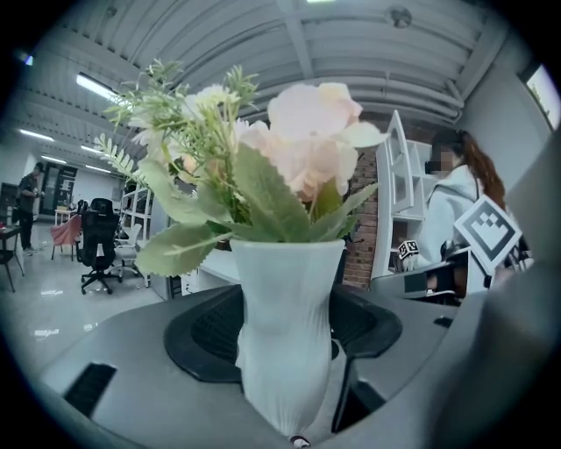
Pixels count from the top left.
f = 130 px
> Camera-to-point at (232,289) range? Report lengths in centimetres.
7.2 cm from the camera.
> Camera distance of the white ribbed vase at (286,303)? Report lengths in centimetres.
It's roughly 6.3 cm from the lens.
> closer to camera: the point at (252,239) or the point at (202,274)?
It looks like the point at (252,239) is nearer.
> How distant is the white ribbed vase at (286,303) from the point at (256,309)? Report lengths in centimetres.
Best guess: 1.9 cm.
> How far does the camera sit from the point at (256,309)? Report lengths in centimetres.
6.8 cm or so.
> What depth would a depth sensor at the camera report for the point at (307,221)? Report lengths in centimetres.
It's about 6.3 cm away.
